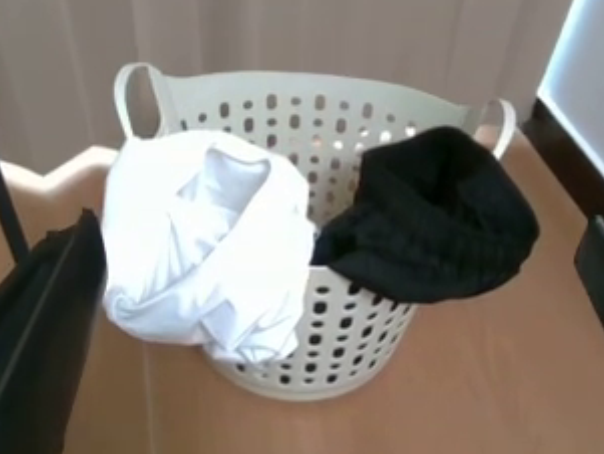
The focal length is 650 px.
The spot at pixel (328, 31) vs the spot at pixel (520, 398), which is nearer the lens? spot at pixel (520, 398)
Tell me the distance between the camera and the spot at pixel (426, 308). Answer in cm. 104.7
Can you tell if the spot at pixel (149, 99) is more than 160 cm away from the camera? nope
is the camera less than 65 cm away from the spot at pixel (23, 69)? nope
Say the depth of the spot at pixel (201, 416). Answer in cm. 88.8
